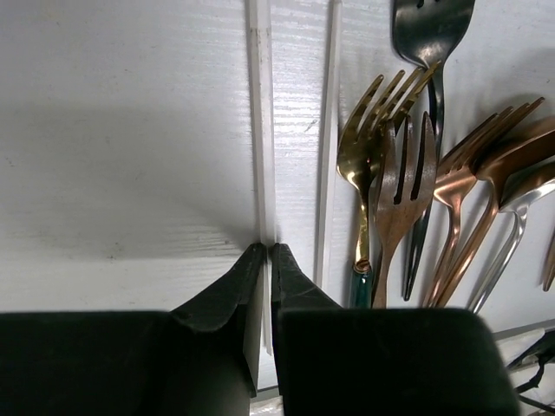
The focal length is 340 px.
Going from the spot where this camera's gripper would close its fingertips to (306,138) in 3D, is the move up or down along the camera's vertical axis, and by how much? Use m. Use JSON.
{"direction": "up", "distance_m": 0.042}

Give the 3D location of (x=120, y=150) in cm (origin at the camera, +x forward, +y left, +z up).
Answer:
(10.2, 4.8, 1.9)

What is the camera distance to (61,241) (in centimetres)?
11.7

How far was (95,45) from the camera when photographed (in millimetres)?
83

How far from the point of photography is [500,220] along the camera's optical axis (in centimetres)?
19.6

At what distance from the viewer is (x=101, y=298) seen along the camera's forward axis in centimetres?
14.1

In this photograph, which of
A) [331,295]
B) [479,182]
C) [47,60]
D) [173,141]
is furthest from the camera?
[331,295]

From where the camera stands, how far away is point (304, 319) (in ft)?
0.11

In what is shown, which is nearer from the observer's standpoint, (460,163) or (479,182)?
(460,163)

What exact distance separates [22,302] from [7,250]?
2.9 centimetres

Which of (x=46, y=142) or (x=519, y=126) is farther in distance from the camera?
(x=519, y=126)

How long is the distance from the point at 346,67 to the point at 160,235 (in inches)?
3.47

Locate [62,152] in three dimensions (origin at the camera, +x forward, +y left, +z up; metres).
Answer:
(0.097, 0.063, 0.017)

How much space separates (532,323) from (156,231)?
1.321ft

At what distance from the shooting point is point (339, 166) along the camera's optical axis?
0.428 ft

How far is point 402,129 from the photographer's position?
0.406 ft

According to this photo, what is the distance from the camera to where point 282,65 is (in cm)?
10.0

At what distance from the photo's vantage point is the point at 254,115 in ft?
0.35

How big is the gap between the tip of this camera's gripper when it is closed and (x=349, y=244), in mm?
44

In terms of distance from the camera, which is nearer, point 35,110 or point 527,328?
point 35,110

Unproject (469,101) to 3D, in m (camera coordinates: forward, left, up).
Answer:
(0.129, -0.073, 0.043)

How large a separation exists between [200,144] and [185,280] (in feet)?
0.22

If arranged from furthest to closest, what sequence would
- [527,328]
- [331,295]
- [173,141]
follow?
[527,328]
[331,295]
[173,141]

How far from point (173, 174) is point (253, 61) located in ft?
0.15

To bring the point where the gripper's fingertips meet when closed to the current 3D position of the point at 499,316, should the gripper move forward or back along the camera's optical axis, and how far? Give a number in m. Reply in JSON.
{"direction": "forward", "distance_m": 0.160}

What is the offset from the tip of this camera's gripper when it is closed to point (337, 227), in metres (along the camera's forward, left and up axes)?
(0.006, -0.032, 0.010)

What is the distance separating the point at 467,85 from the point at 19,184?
0.504ft
